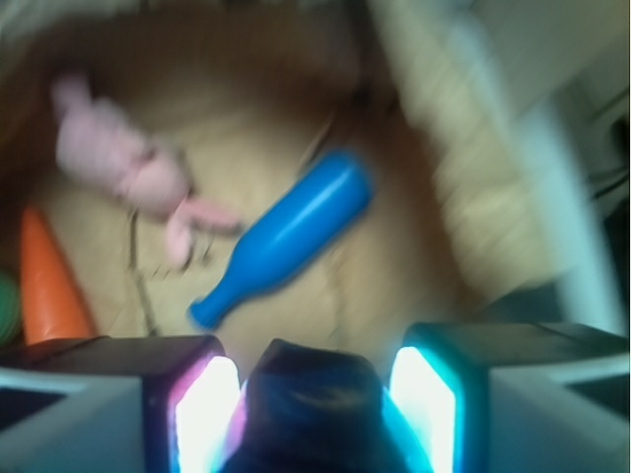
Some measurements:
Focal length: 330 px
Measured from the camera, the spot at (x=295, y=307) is 176 mm away.
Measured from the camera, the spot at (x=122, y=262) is 175 mm away.
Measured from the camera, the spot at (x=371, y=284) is 180 mm away.
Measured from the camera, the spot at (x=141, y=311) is 173 mm away.
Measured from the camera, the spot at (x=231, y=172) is 184 mm away.
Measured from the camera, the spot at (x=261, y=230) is 163 mm away.
